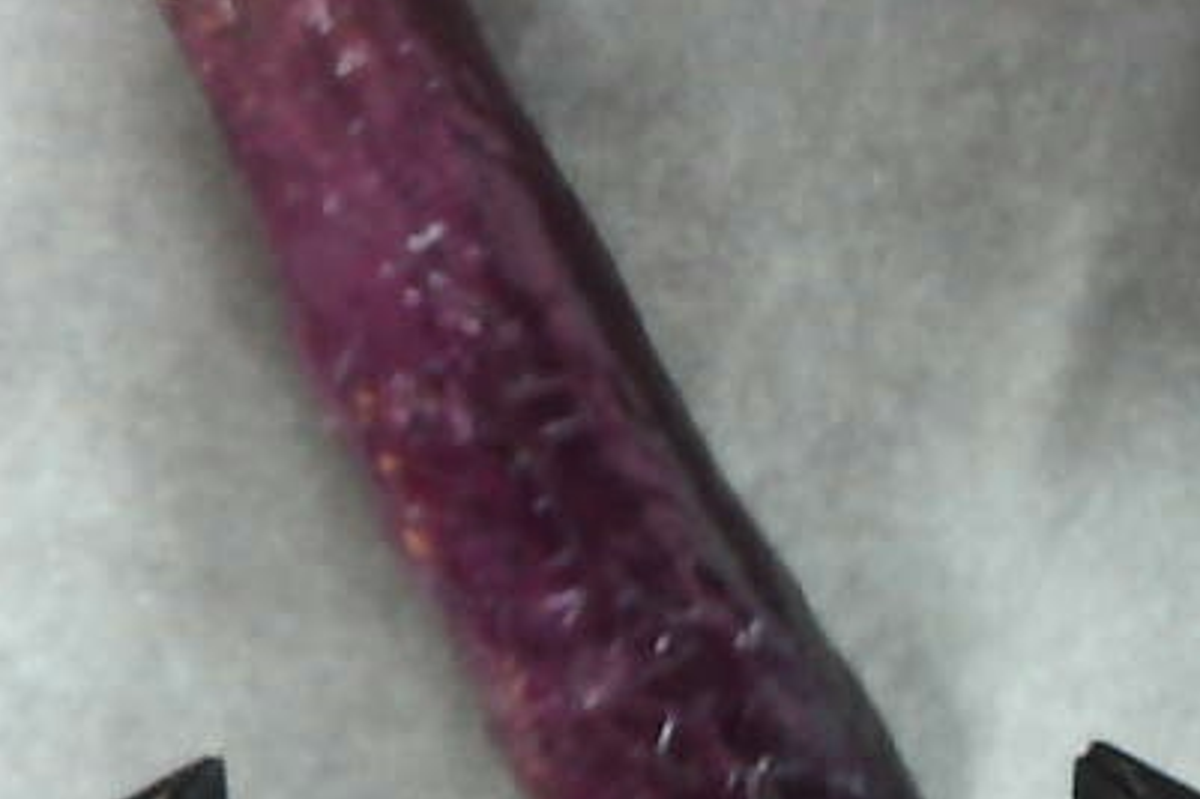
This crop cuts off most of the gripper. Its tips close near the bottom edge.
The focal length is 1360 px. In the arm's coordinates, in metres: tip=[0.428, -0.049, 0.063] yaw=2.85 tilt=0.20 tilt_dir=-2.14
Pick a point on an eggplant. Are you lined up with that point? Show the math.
Eggplant: at (576, 519)
Going straight down, the gripper lands at: (649, 749)
Gap right in the picture ~ -0.007 m
Gap up in the picture ~ 0.025 m
Picture right, in the arm's axes = (cos(yaw), sin(yaw)) = (cos(2.85), sin(2.85)) = (-0.958, 0.287)
Picture up, in the arm's axes = (-sin(yaw), cos(yaw)) = (-0.287, -0.958)
Move = gap right * picture right + gap up * picture up = -0.007 * (-0.958, 0.287) + 0.025 * (-0.287, -0.958) = (0.000, -0.026) m
New position = tip + move = (0.428, -0.049) + (0.000, -0.026) = (0.428, -0.075) m
Distance to move = sqrt(0.000**2 + (-0.026)**2) = 0.026 m
Lined up (within 0.02 m)? 0.026 >= 0.02, so no
